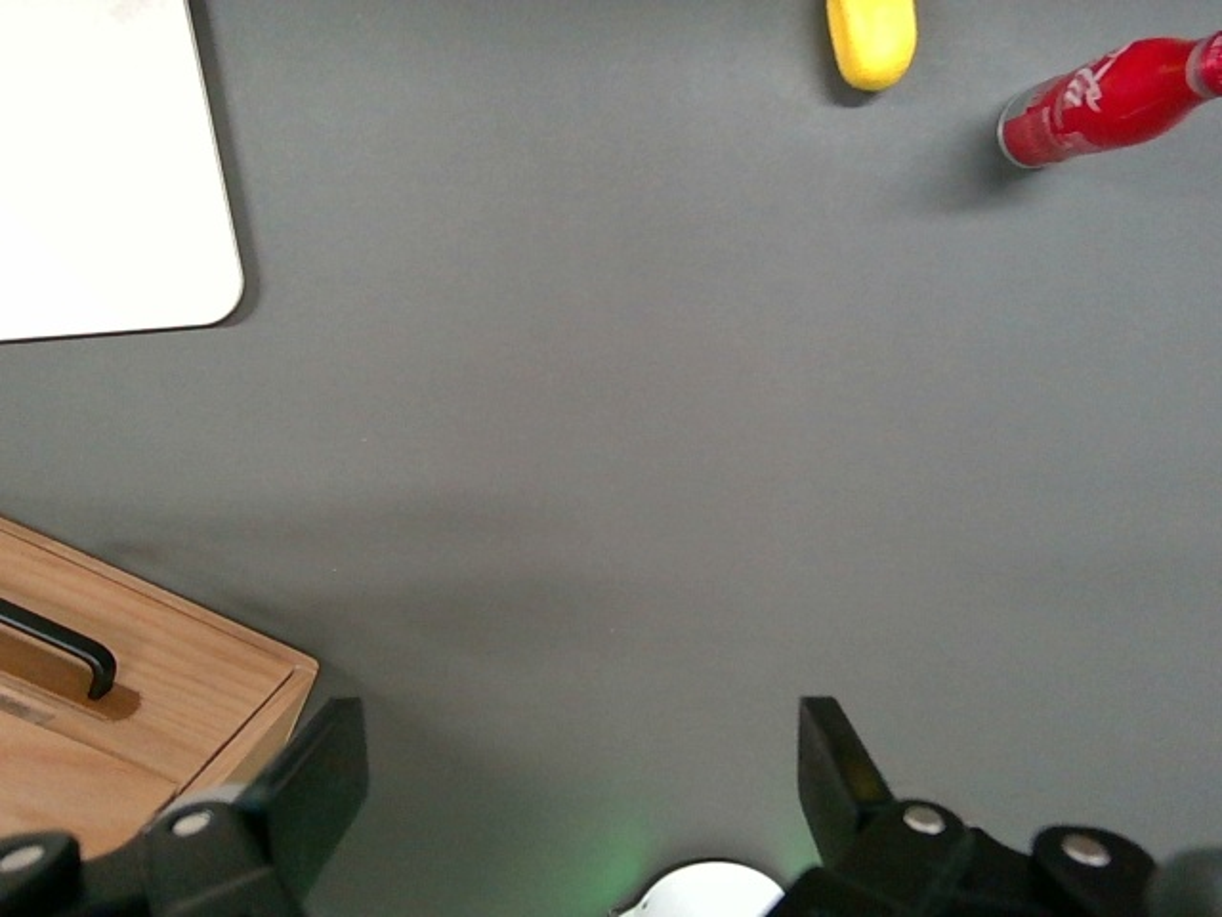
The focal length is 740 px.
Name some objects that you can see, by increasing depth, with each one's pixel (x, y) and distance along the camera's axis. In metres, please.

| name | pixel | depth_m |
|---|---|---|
| red bottle | [1137, 92] | 0.374 |
| wooden drawer box | [197, 698] | 0.499 |
| white rectangular board | [115, 216] | 0.515 |

